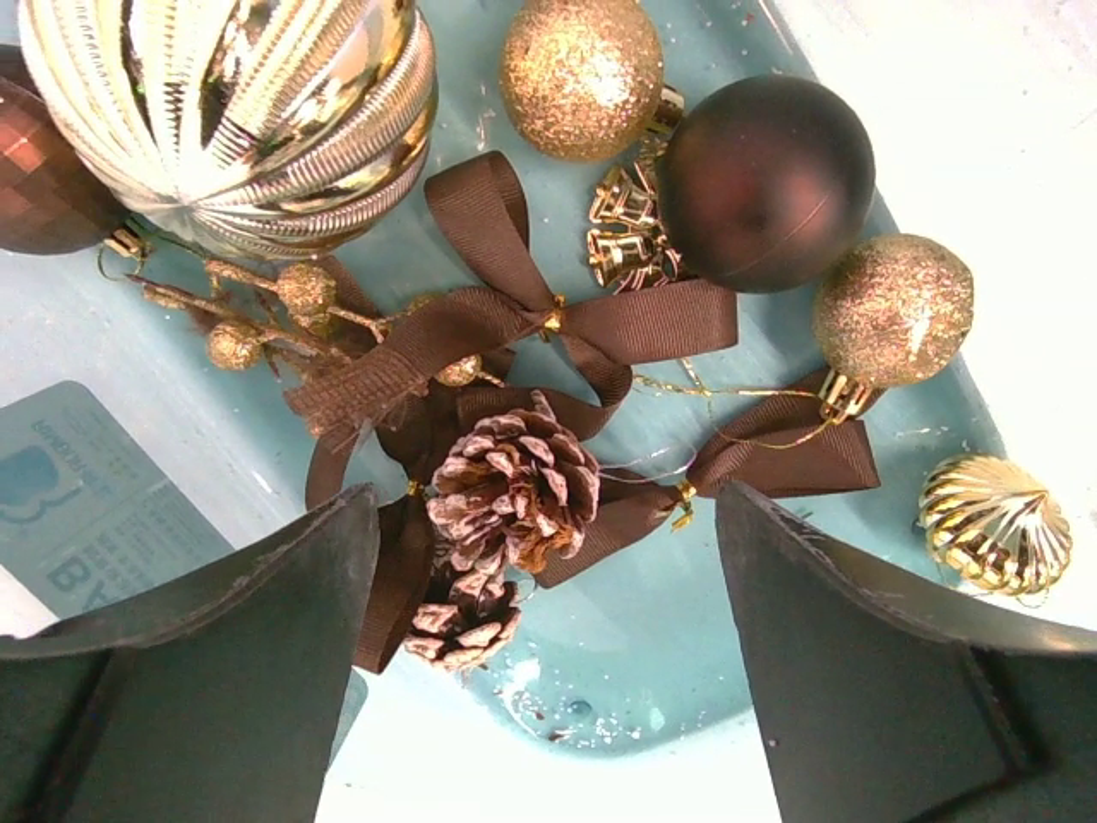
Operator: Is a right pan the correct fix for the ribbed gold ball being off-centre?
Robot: no
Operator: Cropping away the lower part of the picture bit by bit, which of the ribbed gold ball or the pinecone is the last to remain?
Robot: the ribbed gold ball
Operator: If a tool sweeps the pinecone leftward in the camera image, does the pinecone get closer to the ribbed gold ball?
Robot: yes
